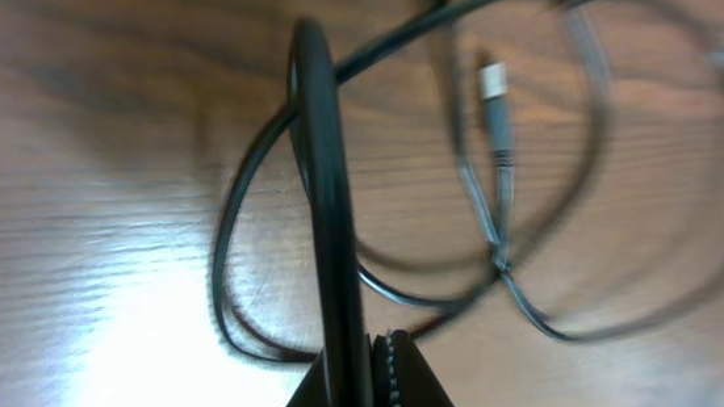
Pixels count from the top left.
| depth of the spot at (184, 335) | 15.1 cm |
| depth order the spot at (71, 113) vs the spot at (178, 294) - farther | the spot at (178, 294) |
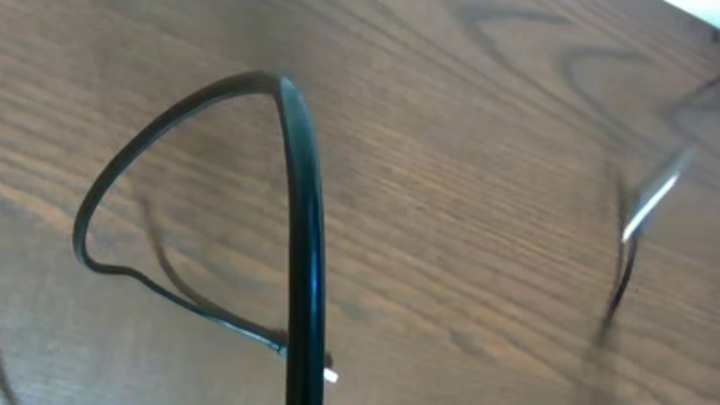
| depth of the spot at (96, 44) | 35.4 cm |
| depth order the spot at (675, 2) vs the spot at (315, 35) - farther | the spot at (675, 2) |
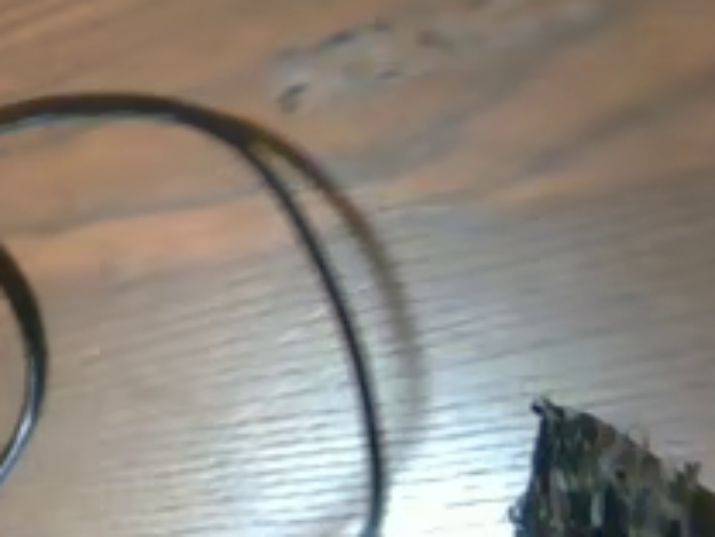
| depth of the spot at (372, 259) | 30.9 cm |
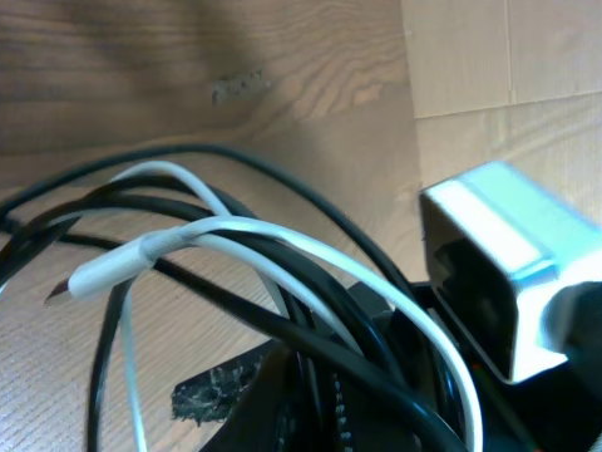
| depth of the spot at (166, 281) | 27.1 cm |
